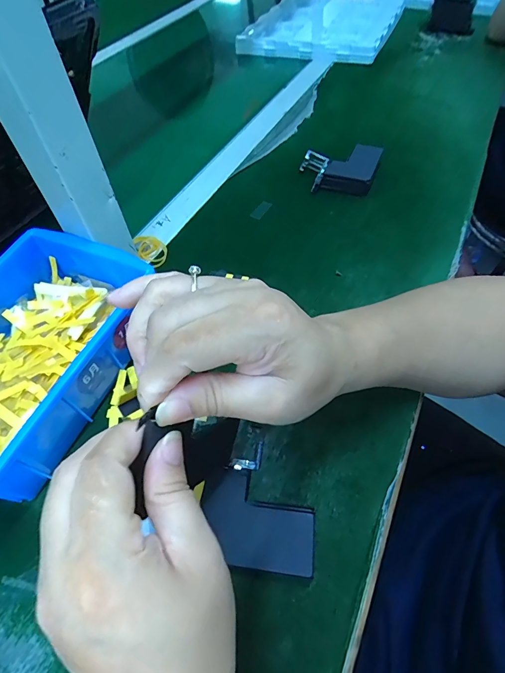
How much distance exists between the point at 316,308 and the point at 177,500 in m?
0.24

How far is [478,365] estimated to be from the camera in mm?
252

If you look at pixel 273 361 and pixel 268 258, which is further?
pixel 268 258

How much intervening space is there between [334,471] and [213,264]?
240 millimetres

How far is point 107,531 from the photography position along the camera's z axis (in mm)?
121

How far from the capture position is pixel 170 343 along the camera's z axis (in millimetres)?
144

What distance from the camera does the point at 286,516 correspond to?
0.24 m

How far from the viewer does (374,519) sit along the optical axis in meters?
0.24

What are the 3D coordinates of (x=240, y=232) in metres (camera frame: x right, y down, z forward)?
(-0.014, -0.123, 0.422)

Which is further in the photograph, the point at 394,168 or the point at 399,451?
the point at 394,168

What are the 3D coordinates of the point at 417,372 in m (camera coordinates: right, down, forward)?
(0.109, 0.023, 0.236)

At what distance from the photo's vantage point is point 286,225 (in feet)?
1.42

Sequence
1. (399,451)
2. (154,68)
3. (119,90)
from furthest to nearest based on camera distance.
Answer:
(119,90), (154,68), (399,451)

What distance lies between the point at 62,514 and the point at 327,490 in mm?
178

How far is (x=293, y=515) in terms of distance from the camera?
9.28 inches

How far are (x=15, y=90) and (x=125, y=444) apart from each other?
227mm

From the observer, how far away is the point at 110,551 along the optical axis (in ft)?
0.39

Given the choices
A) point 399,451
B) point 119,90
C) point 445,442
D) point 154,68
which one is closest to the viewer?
point 399,451

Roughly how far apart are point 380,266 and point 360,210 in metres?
0.10

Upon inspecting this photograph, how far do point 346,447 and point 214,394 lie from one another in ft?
0.50

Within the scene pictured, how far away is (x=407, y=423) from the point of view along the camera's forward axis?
279 mm

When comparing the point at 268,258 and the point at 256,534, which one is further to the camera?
the point at 268,258

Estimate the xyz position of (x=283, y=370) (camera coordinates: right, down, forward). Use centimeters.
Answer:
(1.4, 1.5, 15.8)
